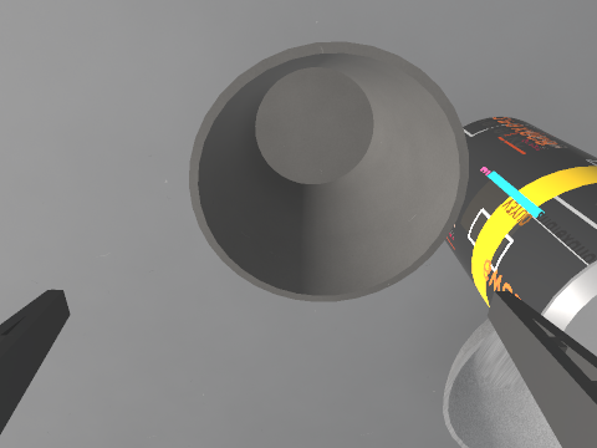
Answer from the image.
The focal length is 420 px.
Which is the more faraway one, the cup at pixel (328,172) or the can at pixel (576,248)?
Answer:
the cup
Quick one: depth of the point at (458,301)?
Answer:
0.265 meters
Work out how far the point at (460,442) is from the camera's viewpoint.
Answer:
0.266 meters
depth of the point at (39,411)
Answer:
0.305 meters
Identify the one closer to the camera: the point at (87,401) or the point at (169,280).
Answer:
the point at (169,280)
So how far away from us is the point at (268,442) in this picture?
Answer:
0.325 meters
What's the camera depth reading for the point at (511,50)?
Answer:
0.197 meters
